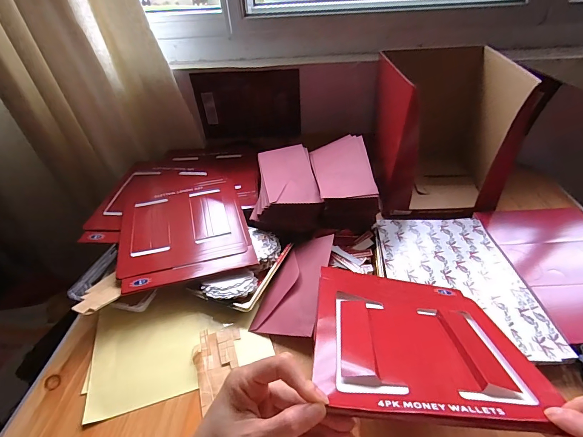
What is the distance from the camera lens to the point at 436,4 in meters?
0.70

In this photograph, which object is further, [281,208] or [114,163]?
[114,163]

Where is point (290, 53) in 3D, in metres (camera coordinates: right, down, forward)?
(-0.003, -0.371, 0.764)

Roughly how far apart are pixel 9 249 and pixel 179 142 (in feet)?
2.12

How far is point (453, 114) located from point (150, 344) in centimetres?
74.2

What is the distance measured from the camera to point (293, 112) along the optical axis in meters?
0.79

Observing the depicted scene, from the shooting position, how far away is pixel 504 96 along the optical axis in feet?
1.90

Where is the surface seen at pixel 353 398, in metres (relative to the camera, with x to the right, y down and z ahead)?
(0.049, 0.142, 0.268)

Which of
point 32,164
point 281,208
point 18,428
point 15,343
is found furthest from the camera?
point 15,343

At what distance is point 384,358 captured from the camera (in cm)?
30.8

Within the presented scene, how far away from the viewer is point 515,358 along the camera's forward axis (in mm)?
314

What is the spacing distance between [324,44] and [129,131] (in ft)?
1.57

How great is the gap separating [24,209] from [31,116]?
0.35 meters

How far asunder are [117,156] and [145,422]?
0.59 metres

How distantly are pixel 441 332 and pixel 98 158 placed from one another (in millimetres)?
756

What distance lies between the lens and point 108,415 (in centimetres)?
38.4

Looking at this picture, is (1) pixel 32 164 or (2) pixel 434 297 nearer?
(2) pixel 434 297

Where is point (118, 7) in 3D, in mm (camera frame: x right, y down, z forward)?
(-321, -392, 630)

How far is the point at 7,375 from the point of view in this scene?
3.055 ft

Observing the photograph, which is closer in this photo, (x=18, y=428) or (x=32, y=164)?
(x=18, y=428)

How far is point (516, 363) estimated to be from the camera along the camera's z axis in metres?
0.31

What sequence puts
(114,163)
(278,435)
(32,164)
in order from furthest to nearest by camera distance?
(32,164), (114,163), (278,435)

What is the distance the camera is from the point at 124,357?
0.44m
